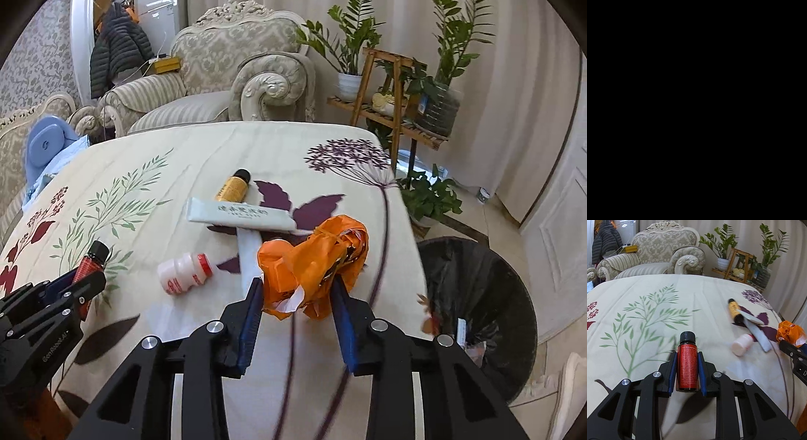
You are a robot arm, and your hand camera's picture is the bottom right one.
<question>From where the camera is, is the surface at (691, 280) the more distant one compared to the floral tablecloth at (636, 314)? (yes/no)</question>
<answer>Yes</answer>
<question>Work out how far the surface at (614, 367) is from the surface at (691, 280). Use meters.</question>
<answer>My estimate is 0.323 m.</answer>
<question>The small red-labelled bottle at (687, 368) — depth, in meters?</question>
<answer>Looks like 0.097 m.</answer>
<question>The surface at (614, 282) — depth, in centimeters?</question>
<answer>I'd estimate 31.3 cm.</answer>
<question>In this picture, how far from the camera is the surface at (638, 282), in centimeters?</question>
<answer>Estimated at 30.2 cm.</answer>
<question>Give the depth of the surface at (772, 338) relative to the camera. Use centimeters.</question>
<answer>Approximately 18.3 cm.</answer>
